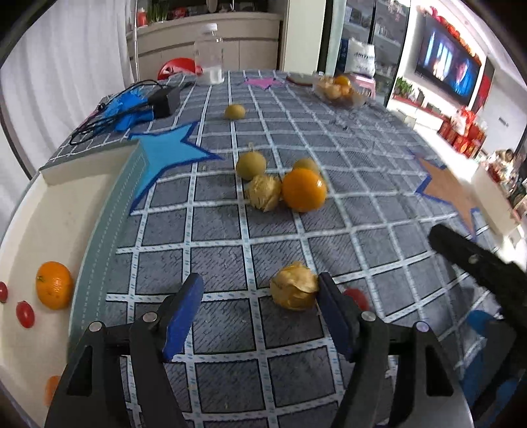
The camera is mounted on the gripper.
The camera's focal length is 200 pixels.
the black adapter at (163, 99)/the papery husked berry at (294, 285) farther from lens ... black adapter
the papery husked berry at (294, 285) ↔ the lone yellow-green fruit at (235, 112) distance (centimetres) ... 24
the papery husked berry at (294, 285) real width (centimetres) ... 3
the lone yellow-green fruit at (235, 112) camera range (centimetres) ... 25
